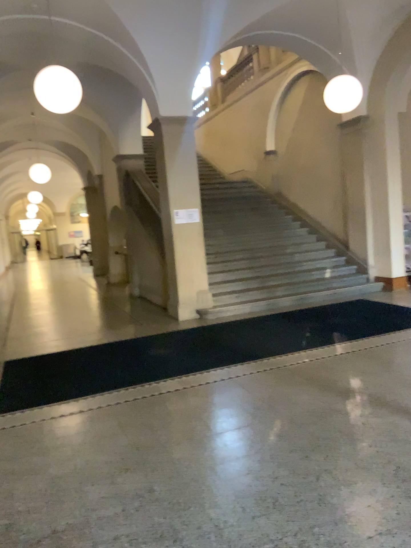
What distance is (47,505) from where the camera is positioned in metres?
2.66

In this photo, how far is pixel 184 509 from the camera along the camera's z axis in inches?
100.0

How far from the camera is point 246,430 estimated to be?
11.1 ft

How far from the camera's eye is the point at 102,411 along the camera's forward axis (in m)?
3.99

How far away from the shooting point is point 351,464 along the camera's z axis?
282cm

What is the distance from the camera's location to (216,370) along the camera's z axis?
484 centimetres

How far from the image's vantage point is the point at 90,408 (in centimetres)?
406

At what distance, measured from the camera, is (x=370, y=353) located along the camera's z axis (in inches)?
192

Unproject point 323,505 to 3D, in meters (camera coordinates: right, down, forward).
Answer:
(0.64, 1.28, 2.46)

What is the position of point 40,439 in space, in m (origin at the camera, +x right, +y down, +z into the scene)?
(-1.27, 1.32, 3.55)

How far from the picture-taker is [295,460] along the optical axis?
2918mm

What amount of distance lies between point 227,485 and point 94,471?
0.90m

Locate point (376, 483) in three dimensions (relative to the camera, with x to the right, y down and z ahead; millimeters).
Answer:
(982, 1231, 2609)

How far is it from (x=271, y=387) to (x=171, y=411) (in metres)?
0.98
